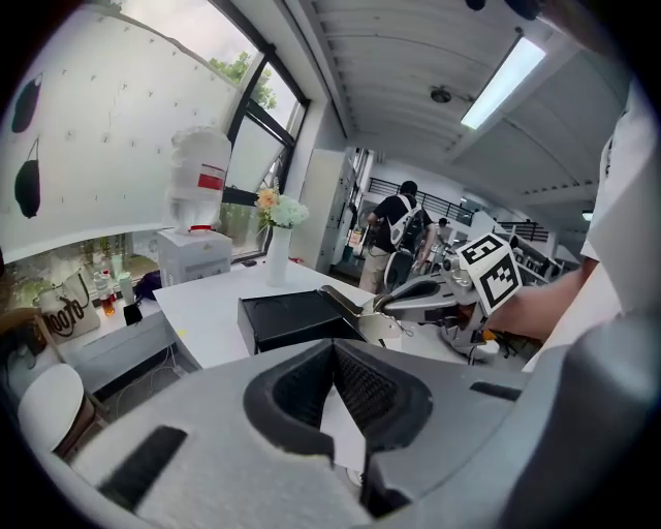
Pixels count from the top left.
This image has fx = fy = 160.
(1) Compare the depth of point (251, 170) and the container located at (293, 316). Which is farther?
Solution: point (251, 170)
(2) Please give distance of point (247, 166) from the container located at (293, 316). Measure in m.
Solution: about 1.78 meters
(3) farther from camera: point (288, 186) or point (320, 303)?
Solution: point (288, 186)
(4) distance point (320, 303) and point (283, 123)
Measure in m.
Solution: about 2.36 meters
